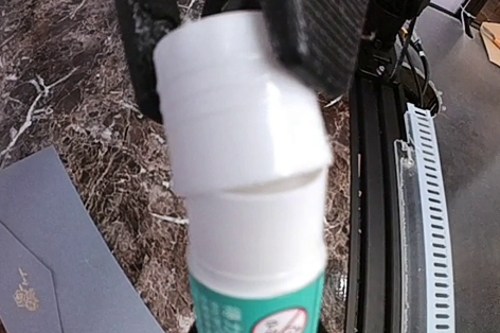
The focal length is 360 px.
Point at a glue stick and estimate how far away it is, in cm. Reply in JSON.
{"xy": [249, 147], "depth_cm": 4.5}
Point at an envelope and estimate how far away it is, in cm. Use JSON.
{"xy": [82, 330], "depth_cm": 22.4}
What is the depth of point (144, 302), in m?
0.252
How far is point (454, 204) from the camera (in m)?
0.375
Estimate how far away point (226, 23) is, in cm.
4.5
